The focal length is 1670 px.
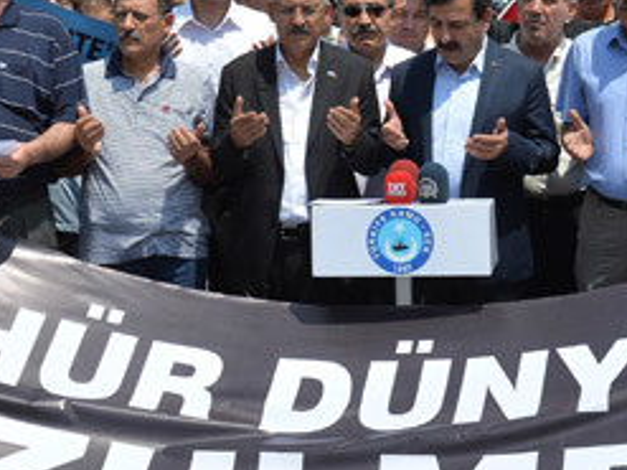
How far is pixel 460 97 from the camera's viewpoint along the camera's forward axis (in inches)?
250

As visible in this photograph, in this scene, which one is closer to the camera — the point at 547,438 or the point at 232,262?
the point at 547,438

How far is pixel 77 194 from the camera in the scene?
7.18 meters

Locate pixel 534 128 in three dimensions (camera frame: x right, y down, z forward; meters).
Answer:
(0.83, -0.40, 6.27)

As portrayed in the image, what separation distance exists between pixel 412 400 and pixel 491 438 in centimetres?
33

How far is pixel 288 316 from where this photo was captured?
19.4 ft

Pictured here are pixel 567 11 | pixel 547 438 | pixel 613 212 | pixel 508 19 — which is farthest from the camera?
pixel 508 19

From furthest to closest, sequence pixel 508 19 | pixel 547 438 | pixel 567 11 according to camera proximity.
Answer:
pixel 508 19, pixel 567 11, pixel 547 438

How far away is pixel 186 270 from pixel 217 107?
2.10ft

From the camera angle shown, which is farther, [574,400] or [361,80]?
[361,80]

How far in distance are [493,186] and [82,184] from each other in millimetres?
1570

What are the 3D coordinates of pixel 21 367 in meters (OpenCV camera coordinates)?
(-0.99, 0.45, 5.71)

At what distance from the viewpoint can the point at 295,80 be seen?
253 inches

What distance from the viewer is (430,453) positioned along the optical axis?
533cm

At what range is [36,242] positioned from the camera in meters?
6.27

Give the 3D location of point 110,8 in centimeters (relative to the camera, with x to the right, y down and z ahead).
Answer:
(-114, -126, 931)

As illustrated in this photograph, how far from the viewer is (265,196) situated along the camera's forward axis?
636cm

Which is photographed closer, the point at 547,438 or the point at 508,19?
the point at 547,438

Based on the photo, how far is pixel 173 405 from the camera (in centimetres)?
561

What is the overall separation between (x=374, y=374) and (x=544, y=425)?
638mm

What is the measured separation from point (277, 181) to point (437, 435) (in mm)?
1403

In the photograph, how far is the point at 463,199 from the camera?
6.00 m

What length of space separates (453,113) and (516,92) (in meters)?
0.25
